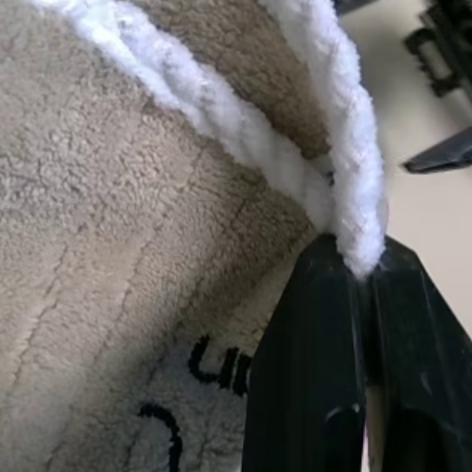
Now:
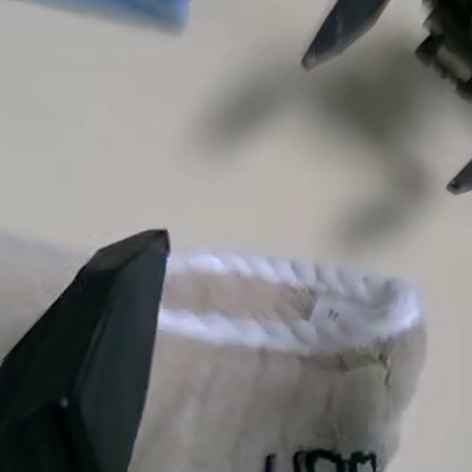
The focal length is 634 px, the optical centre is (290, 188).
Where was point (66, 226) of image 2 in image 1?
hidden
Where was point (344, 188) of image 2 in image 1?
hidden
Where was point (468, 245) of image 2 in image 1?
[403, 218]
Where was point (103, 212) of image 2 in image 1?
hidden
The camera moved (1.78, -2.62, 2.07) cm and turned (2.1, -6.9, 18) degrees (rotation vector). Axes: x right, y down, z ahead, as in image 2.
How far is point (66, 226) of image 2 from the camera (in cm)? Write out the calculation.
In image 1: hidden, so can't triangulate
Depth ≈ 24.2 cm
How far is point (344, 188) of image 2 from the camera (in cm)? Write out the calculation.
In image 1: hidden, so can't triangulate
Depth ≈ 31.1 cm
